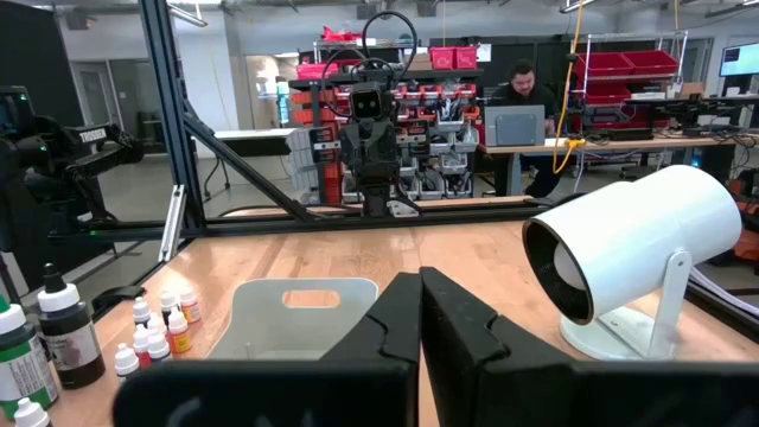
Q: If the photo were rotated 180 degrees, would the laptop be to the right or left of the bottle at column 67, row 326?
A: left
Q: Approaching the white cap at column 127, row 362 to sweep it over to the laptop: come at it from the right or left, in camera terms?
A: left
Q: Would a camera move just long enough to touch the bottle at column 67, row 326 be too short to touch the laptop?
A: yes
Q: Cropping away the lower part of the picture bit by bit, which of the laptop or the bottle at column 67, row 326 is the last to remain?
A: the laptop
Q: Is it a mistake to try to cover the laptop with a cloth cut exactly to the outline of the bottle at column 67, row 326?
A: yes
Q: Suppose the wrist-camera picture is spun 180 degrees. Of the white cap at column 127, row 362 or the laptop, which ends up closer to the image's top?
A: the white cap
